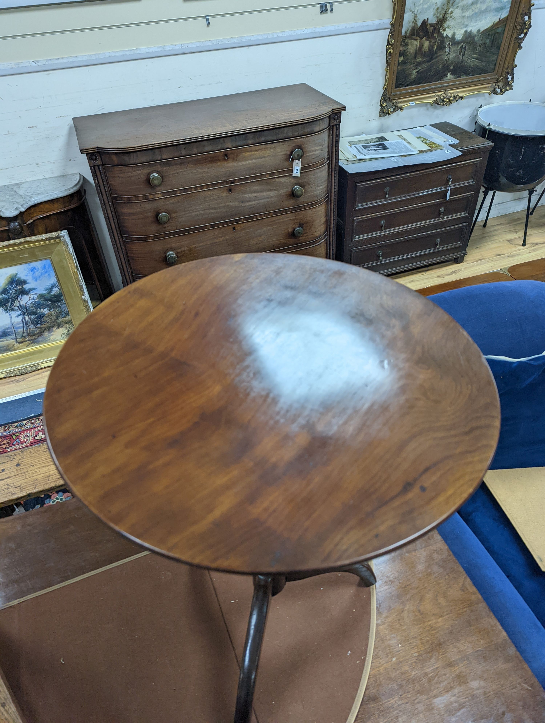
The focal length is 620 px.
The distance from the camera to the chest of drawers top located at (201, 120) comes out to 2.33 m.
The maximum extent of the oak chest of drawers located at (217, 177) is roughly 0.91 m.
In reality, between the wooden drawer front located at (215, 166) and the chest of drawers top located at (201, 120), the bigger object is the chest of drawers top.
